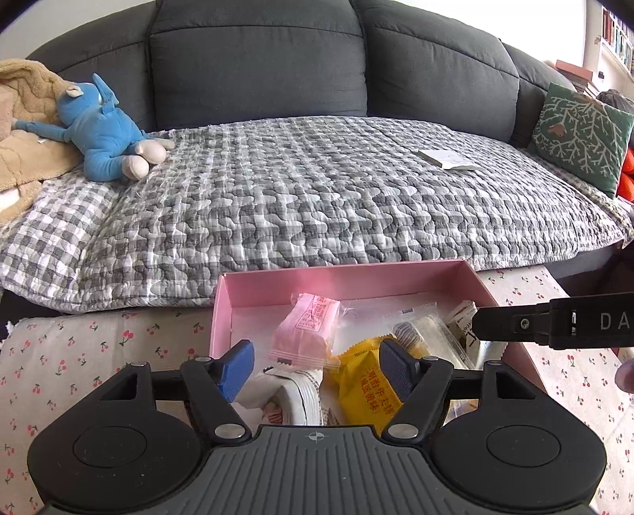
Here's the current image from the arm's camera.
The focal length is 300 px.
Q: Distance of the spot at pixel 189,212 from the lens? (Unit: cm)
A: 30.5
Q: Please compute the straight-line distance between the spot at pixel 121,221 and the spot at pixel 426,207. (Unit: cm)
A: 37.9
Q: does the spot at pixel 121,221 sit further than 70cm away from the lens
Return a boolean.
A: false
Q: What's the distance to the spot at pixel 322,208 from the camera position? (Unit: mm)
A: 321
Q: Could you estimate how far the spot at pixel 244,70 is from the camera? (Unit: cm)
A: 56.4
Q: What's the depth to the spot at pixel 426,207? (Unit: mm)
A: 334
